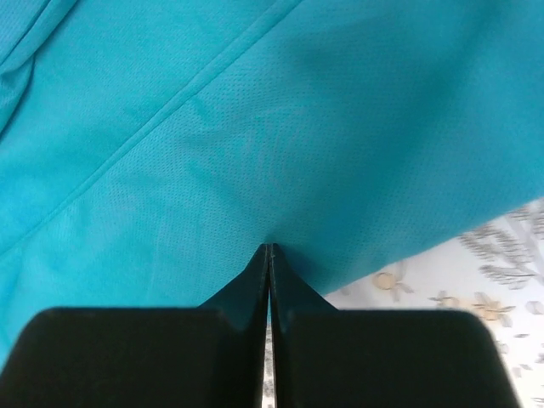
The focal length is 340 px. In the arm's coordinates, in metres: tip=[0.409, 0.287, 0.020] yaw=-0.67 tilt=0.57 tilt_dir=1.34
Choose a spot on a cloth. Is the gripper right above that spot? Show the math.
Cloth: at (180, 135)
Spot straight below the gripper: (269, 250)
Error right in the picture ≈ -0.038 m
Error up in the picture ≈ 0.049 m
Picture right, in the arm's axes = (cos(yaw), sin(yaw)) = (cos(-0.67), sin(-0.67)) = (0.784, -0.621)
Picture up, in the arm's axes = (-sin(yaw), cos(yaw)) = (0.621, 0.784)
Move = error right × picture right + error up × picture up = -0.038 × (0.784, -0.621) + 0.049 × (0.621, 0.784) = (0.001, 0.062) m
Target = tip + move = (0.409, 0.287) + (0.001, 0.062) = (0.410, 0.349) m
Distance to move = √(0.001² + 0.062²) = 0.062 m
Lined up (within 0.02 m)? 0.062 ≥ 0.02, so no
